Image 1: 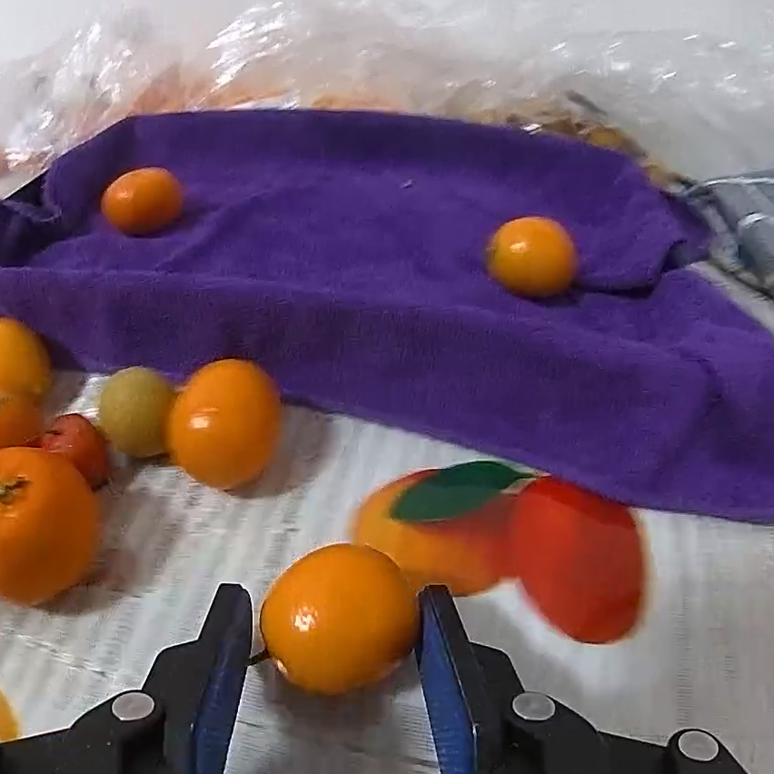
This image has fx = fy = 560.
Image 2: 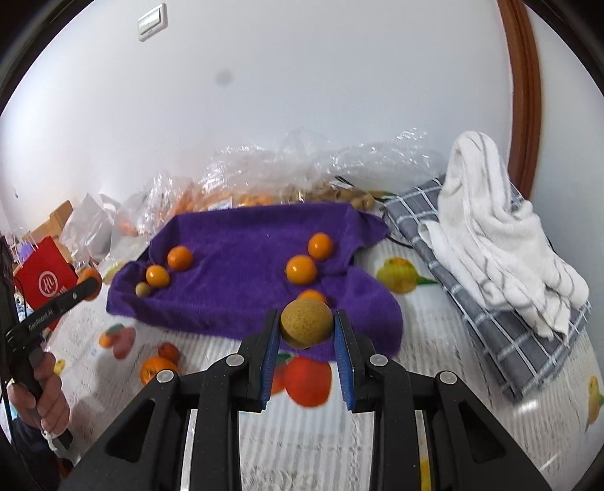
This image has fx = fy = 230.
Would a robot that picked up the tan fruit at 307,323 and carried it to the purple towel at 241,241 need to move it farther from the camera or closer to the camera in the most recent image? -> farther
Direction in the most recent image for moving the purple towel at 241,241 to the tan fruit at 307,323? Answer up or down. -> down
